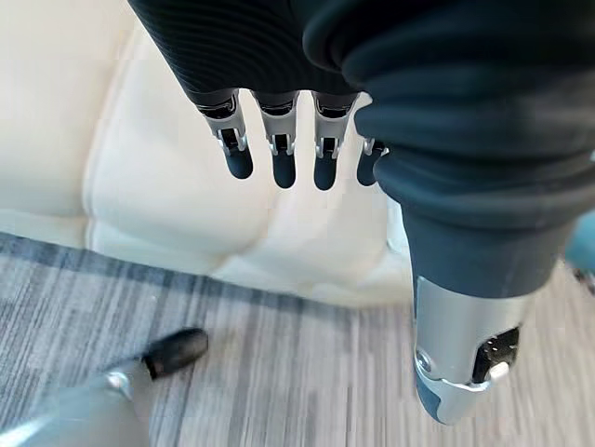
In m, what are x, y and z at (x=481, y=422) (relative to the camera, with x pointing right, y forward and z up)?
(0.659, 1.074, -0.678)

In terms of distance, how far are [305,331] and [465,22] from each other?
2.395 feet

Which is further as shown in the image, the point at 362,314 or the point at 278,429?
the point at 362,314

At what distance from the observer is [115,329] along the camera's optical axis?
0.52 meters

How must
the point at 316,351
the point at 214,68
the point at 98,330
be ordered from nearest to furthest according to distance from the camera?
1. the point at 214,68
2. the point at 98,330
3. the point at 316,351

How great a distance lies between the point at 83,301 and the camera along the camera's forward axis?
0.50m

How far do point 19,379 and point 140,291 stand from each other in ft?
0.67

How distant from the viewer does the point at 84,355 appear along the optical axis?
484mm

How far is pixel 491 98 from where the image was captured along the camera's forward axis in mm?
42

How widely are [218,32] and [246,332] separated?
635 millimetres

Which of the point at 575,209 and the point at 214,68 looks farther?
the point at 214,68

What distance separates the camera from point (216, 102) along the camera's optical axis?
11.5cm

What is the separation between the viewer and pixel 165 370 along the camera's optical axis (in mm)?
521

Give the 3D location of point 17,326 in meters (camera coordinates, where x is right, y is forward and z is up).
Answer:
(-0.451, 0.448, -0.135)

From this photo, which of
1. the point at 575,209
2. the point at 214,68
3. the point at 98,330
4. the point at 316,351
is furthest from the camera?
the point at 316,351

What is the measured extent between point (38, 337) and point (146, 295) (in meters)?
0.16

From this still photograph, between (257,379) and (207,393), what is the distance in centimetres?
10.8

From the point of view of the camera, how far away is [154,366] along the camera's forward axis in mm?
512

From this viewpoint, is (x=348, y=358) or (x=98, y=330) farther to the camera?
(x=348, y=358)

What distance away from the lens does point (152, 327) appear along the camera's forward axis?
546 millimetres

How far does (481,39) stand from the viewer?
39 mm

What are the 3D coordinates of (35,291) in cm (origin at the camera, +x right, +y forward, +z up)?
(-44.1, 47.2, -8.5)

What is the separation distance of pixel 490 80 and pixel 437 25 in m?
0.01
